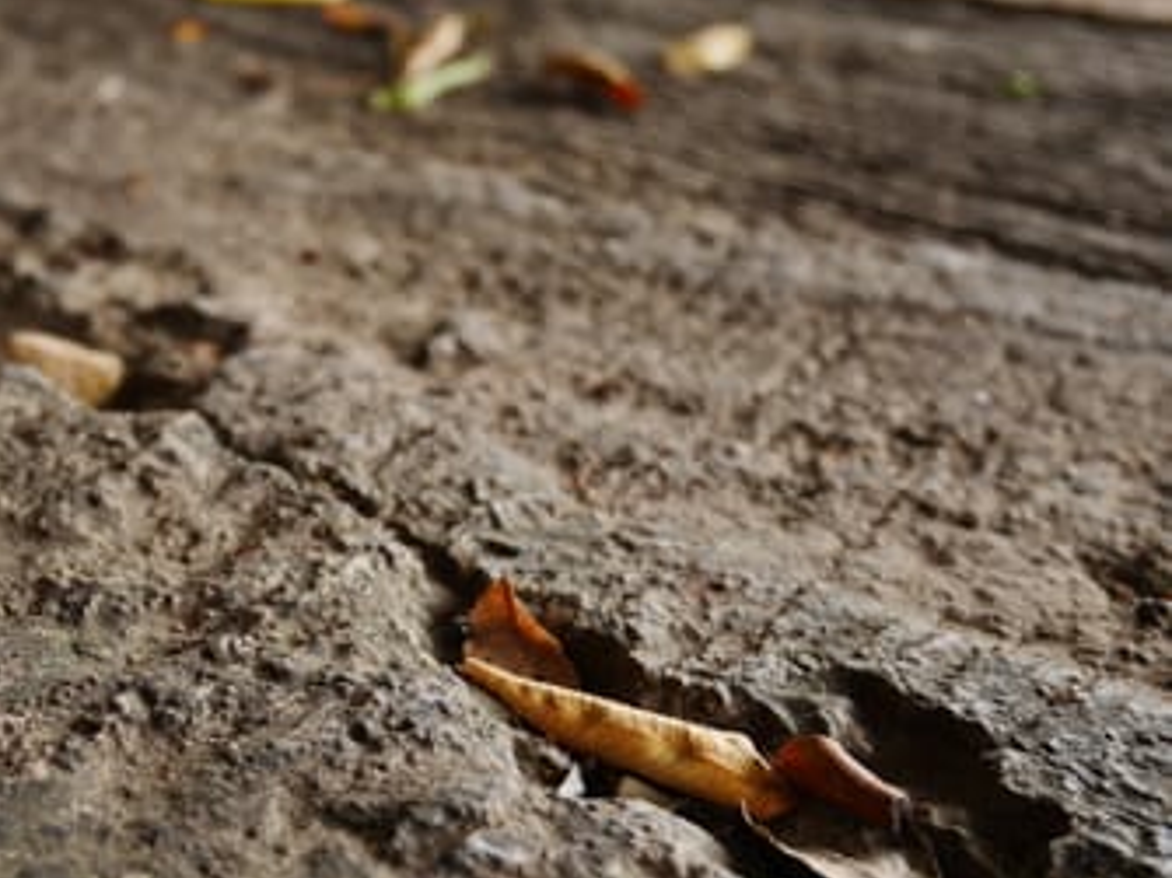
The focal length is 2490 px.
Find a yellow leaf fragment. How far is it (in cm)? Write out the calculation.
Pixel: (645, 743)
Edges: (463, 673), (792, 799)
Size in pixels = sqrt((792 - 463)^2 + (799 - 673)^2) = 352 px
Physical size: about 4.2 cm
Depth = focal length * physical size / size in pixels = 2490 * 4.2 / 352 = 29.7 cm
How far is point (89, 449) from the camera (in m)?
0.348
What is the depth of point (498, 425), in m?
0.364
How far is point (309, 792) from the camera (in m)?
0.286
